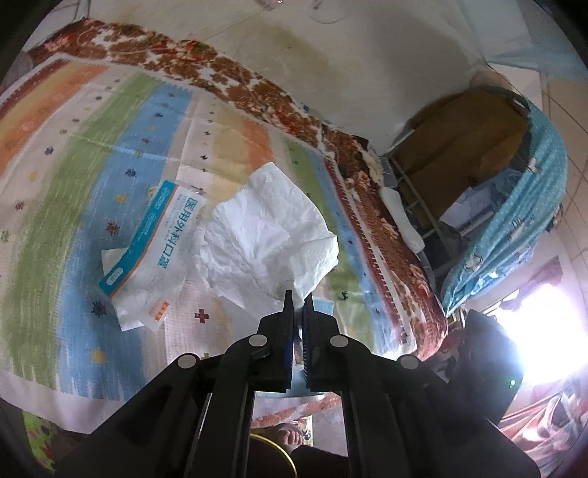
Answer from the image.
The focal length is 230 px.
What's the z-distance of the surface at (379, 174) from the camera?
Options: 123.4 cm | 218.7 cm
123.4 cm
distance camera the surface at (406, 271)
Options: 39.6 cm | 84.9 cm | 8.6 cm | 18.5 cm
84.9 cm
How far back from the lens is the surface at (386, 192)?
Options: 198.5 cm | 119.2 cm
119.2 cm
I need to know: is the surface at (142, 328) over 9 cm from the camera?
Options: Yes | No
Yes
